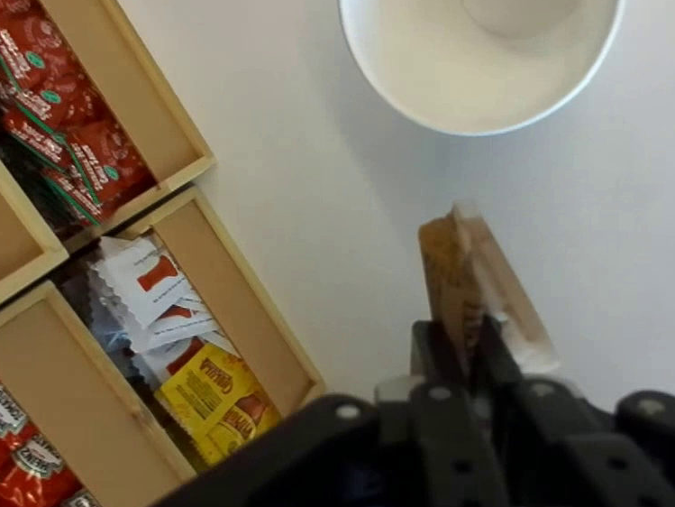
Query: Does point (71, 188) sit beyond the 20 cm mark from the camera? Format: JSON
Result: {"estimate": true}
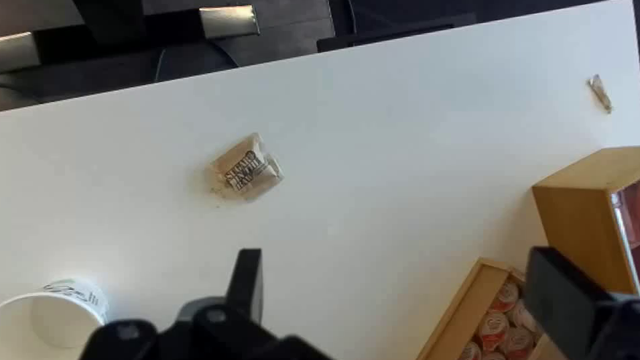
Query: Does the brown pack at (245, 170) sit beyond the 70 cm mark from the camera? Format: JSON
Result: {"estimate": false}
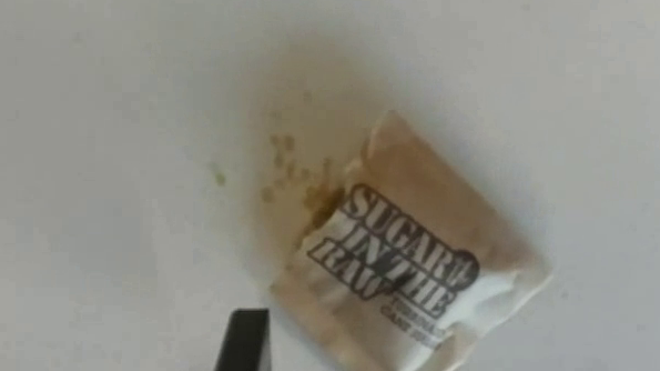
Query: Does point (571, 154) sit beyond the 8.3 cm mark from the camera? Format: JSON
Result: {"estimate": true}
